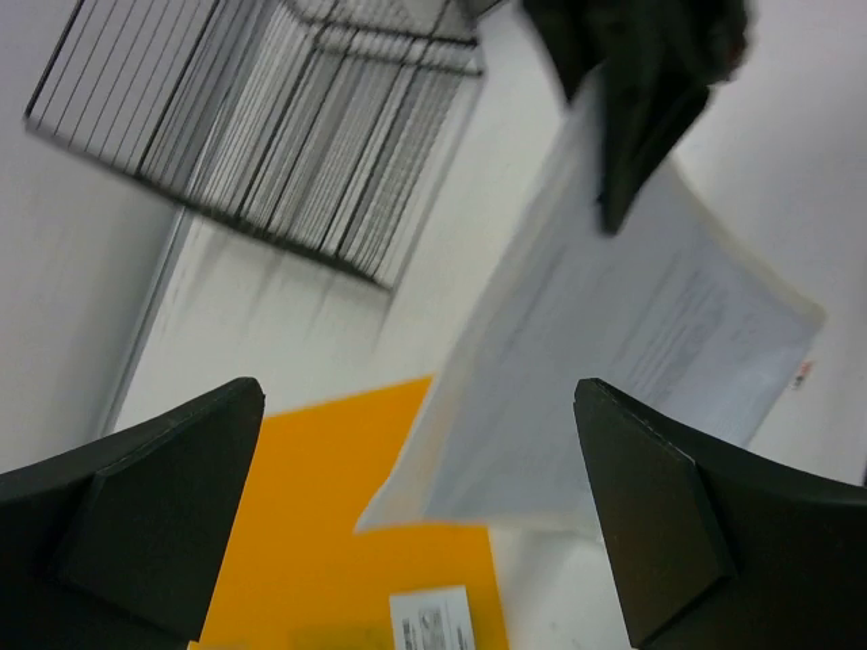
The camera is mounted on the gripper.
What's the along-axis gap between the gripper tips and the small white printed label (inches)? Return JSON.
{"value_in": 0.4}
